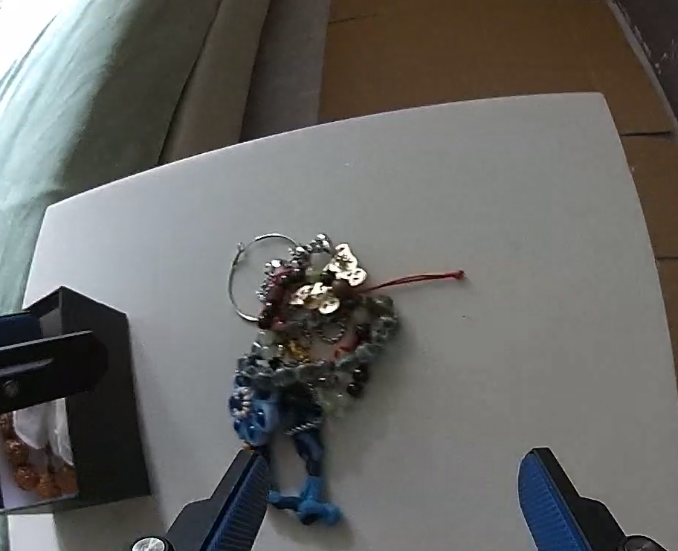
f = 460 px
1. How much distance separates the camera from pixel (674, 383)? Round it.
About 16 cm
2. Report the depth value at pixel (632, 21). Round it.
About 74 cm
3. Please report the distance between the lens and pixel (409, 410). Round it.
About 20 cm
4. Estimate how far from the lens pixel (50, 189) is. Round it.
About 37 cm
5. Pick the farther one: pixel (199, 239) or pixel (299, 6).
Pixel (299, 6)
